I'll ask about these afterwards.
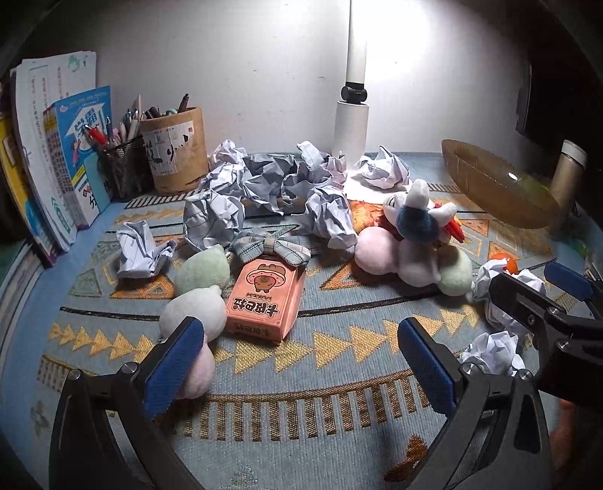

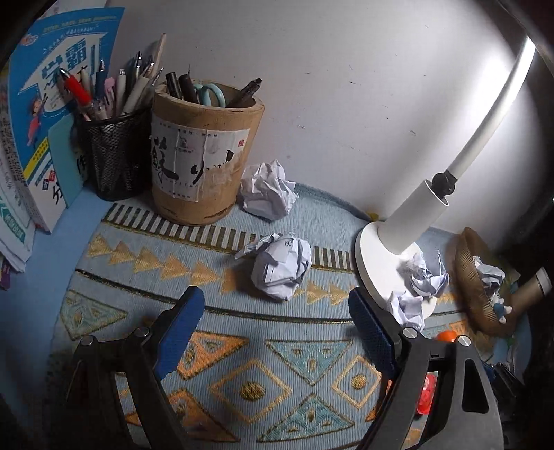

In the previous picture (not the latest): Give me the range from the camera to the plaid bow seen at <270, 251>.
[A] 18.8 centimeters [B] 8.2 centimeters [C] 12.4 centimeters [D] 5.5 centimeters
[A]
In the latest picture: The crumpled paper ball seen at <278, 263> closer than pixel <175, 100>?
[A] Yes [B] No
[B]
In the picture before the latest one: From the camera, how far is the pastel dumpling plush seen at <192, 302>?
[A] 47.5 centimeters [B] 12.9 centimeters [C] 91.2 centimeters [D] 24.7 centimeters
[B]
